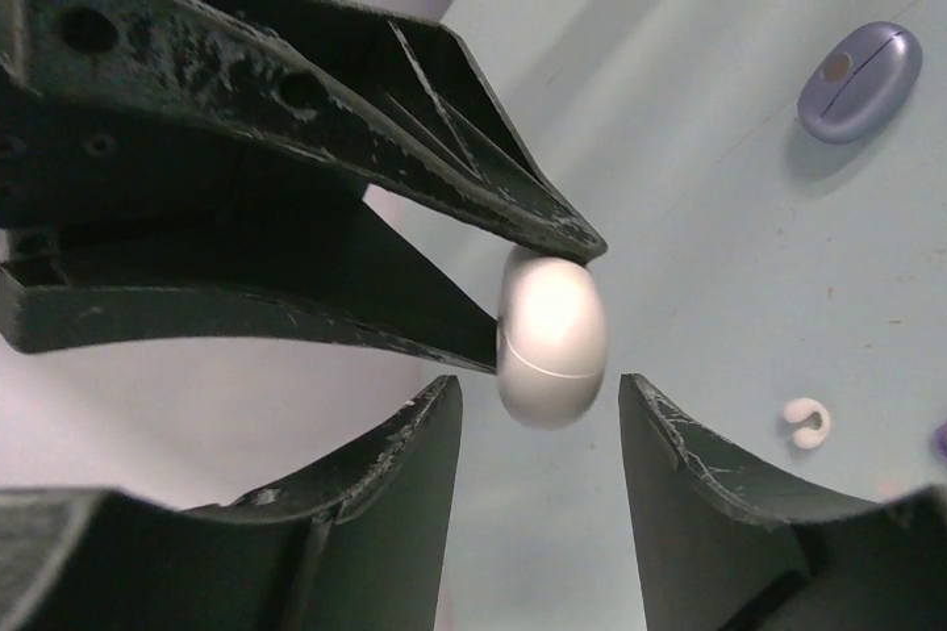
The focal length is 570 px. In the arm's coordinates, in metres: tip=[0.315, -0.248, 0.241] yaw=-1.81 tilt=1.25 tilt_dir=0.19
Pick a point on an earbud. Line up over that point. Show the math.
Earbud: at (551, 338)
Spot straight below the gripper: (887, 398)
Error right in the picture ≈ 0.024 m, after correcting for the viewing angle (in raw pixels, the point is left of the landing spot)
Error up in the picture ≈ 0.009 m
Picture right, in the arm's axes = (cos(yaw), sin(yaw)) = (cos(-1.81), sin(-1.81)) = (-0.237, -0.972)
Picture up, in the arm's axes = (-sin(yaw), cos(yaw)) = (0.972, -0.237)
Move = error right × picture right + error up × picture up = 0.024 × (-0.237, -0.972) + 0.009 × (0.972, -0.237) = (0.003, -0.025) m
Goal = tip + move = (0.315, -0.248) + (0.003, -0.025) = (0.318, -0.273) m
Distance to move = √(0.003² + (-0.025)²) = 0.025 m
Already lined up (within 0.02 m)? 0.025 ≥ 0.02, so no
